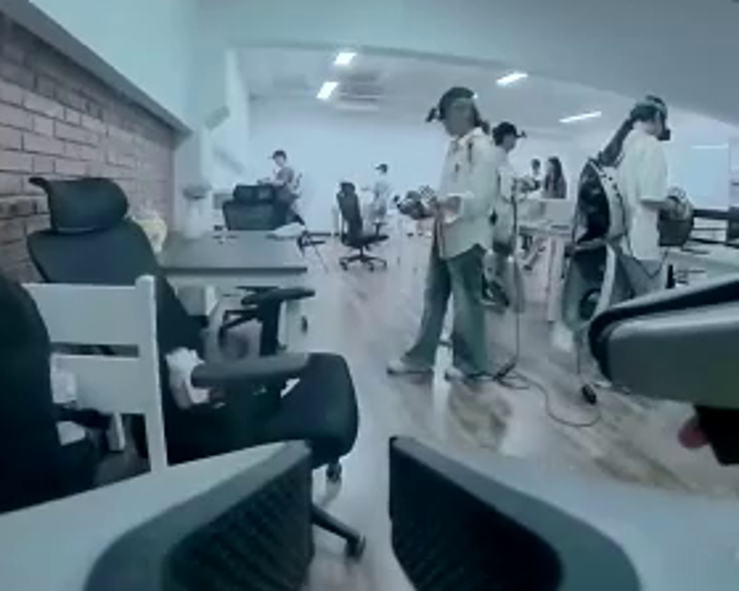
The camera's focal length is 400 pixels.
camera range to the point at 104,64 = 3.2 ft
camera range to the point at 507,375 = 7.3 ft
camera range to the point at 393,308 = 11.2 ft
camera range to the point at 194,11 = 6.6 ft
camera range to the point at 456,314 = 7.0 ft
